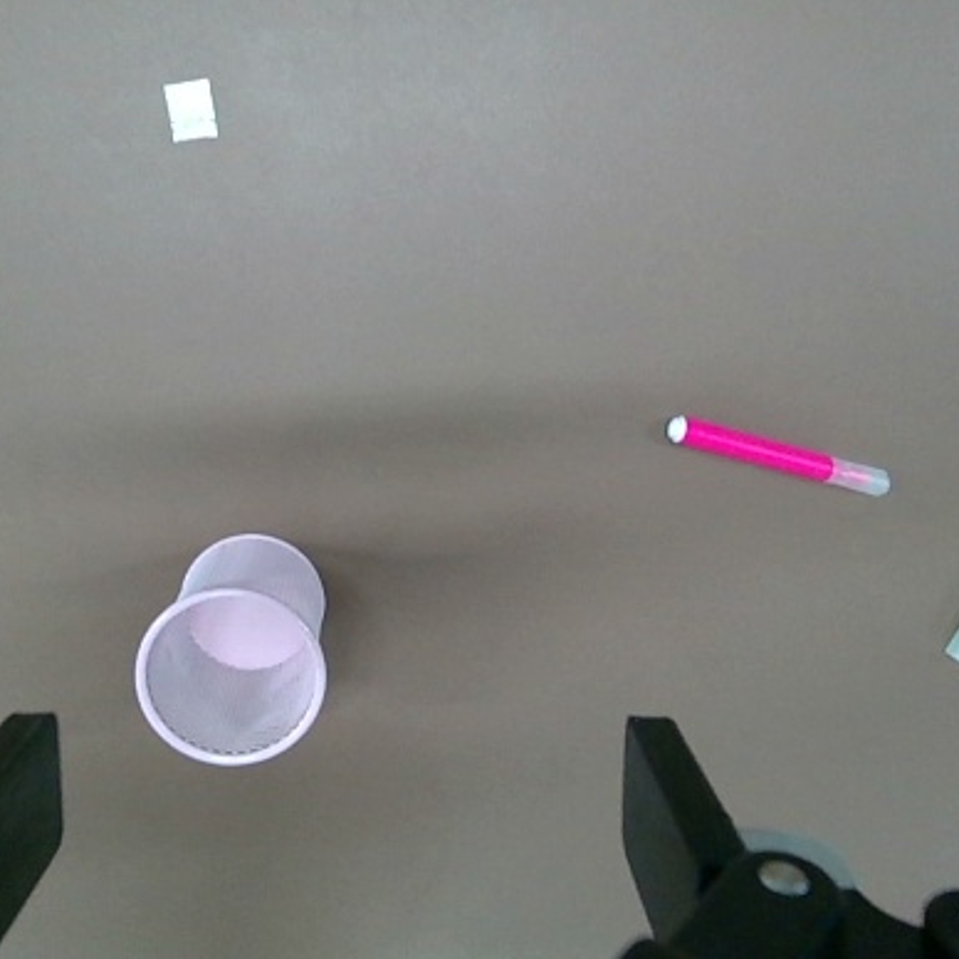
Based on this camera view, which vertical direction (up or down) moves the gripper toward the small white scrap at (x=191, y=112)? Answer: up
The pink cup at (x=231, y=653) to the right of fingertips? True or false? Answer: False
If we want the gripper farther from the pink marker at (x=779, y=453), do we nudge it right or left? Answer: left
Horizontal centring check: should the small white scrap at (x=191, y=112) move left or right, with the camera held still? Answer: right
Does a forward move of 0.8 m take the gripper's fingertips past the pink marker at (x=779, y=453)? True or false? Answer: True
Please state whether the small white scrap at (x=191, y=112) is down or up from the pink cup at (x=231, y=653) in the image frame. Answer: up
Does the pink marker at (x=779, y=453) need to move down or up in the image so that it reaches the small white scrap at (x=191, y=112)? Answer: up
